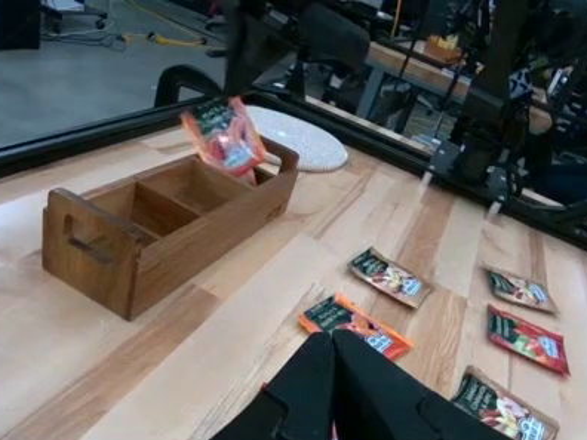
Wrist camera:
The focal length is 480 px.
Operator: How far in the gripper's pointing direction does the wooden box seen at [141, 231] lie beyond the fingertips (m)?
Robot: Something like 0.18 m.
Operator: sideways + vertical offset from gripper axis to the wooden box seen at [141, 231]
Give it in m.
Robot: The gripper should go 0.10 m left and 0.02 m down.
